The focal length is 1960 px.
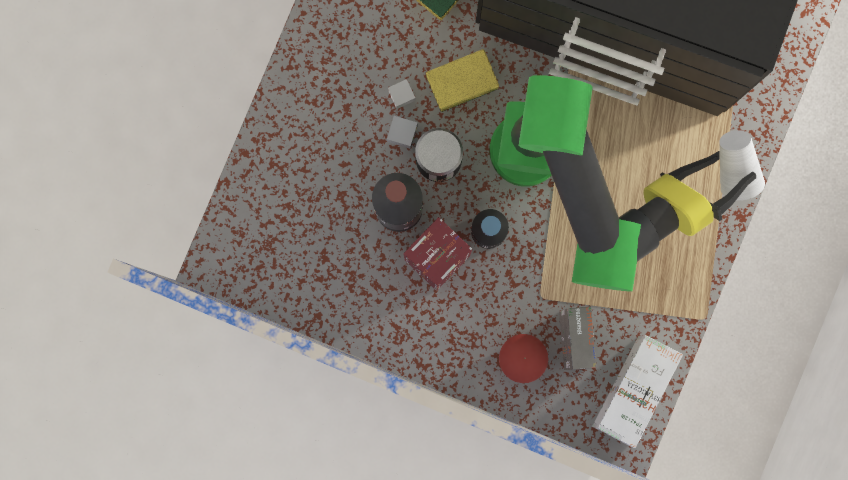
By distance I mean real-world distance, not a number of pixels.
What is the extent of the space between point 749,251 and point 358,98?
115.7 centimetres

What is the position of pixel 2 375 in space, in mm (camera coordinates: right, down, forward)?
(-851, 274, 3955)

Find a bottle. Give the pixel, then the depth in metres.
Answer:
[489,228], 3.005 metres

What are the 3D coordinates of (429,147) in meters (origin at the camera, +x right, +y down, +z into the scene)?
(0.008, -0.143, 3.020)

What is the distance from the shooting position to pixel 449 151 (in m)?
3.019

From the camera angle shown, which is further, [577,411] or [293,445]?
[293,445]

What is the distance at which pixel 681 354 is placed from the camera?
300.5 cm

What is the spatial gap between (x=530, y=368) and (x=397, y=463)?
962 mm

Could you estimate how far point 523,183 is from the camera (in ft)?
10.142

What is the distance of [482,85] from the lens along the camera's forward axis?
3.104 m

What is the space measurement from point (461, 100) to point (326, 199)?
0.875ft

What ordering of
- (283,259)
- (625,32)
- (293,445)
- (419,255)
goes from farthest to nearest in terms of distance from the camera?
(293,445)
(283,259)
(419,255)
(625,32)

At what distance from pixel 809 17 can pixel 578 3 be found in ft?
1.941

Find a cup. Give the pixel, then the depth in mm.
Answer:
(739,164), 2853 mm

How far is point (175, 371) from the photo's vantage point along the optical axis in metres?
3.954

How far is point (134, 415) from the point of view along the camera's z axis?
3.949 meters

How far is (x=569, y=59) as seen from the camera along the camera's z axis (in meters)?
3.097

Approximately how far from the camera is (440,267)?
9.606 feet
